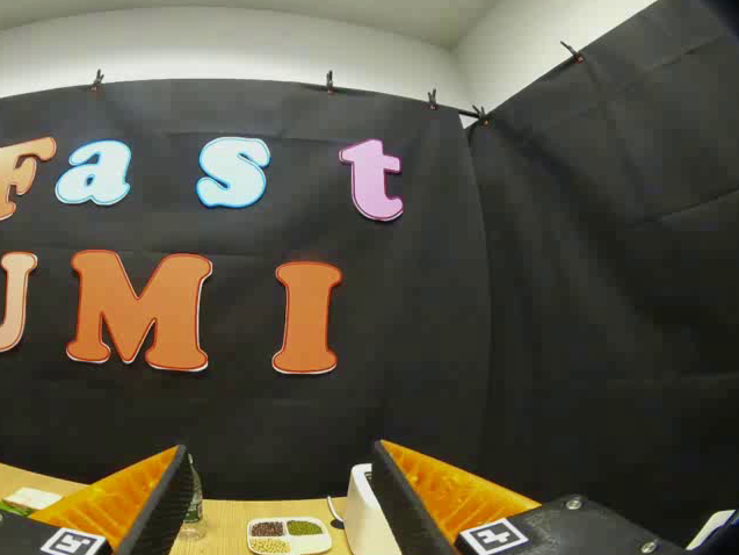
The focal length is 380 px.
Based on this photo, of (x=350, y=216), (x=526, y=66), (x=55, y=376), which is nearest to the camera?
(x=55, y=376)

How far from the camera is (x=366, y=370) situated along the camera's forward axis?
883 mm

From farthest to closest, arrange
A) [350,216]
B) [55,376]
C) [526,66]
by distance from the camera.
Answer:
[526,66]
[350,216]
[55,376]

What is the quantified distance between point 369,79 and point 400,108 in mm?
674

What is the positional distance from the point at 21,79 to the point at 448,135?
181.7 cm

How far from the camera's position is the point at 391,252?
0.984 metres

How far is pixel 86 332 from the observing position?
2.194ft

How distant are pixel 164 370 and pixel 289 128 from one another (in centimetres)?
82.2

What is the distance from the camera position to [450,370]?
0.960 metres

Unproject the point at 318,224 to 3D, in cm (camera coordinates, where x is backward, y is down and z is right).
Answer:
(-93.7, -15.3, -12.7)

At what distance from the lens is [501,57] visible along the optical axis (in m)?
1.622

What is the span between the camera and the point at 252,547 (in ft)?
1.478

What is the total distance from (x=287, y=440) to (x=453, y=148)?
1.117 m

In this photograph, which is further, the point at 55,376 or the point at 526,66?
the point at 526,66

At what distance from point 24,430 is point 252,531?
0.646 m

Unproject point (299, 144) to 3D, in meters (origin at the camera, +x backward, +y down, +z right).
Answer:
(-0.987, -0.430, -0.180)

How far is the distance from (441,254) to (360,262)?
0.247 meters

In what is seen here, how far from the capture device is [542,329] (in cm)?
90.2

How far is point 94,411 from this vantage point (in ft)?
2.097

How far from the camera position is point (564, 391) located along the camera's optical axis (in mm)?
791

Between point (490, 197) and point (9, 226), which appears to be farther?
point (490, 197)

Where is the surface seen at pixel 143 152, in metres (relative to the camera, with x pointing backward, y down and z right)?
(-0.813, -0.394, -0.584)

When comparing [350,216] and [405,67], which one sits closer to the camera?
[350,216]
